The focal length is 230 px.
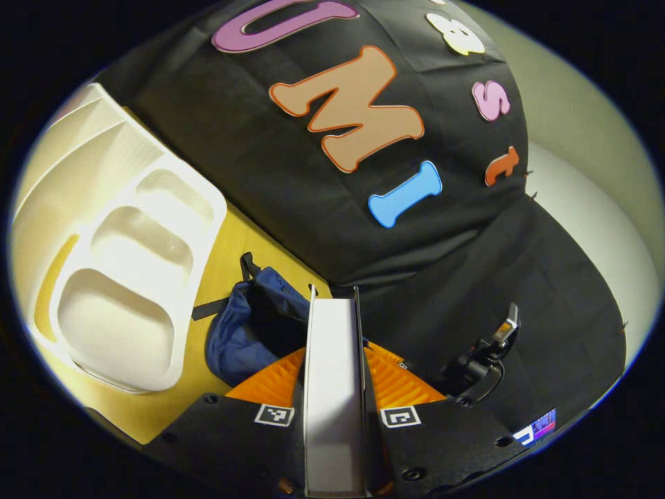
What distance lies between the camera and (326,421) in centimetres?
7.9

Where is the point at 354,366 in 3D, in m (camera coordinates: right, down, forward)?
(0.012, 0.077, 0.111)

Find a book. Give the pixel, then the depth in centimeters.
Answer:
(333, 375), 10.6 centimeters

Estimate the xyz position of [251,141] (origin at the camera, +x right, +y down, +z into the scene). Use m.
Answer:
(-0.199, -0.300, 0.455)

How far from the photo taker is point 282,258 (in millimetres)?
763

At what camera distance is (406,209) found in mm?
719

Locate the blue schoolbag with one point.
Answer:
[241,333]

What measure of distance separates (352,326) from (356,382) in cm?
4.5

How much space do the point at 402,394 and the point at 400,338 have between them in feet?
2.593

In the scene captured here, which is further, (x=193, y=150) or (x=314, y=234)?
(x=314, y=234)

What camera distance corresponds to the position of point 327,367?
0.365 ft

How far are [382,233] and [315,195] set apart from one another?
30.5cm

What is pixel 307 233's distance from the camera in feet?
2.436

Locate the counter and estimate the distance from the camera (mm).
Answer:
(220,270), 458 mm

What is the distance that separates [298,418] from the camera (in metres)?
0.064

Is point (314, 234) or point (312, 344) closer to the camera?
point (312, 344)

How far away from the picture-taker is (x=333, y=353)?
0.395 ft

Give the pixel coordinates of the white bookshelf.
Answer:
[122, 277]

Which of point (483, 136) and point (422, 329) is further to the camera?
point (422, 329)

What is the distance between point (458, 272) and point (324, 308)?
0.816 m

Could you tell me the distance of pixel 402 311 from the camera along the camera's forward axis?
2.652 feet
